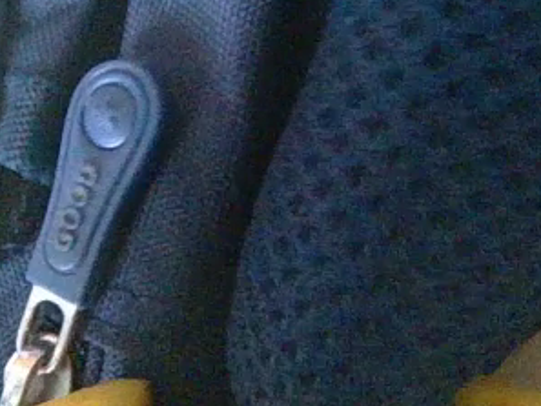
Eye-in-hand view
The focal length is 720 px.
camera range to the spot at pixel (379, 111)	6.7 cm
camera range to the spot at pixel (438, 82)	6.5 cm
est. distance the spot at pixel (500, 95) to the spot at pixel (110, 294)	5.0 cm
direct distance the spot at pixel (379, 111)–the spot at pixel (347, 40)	0.8 cm
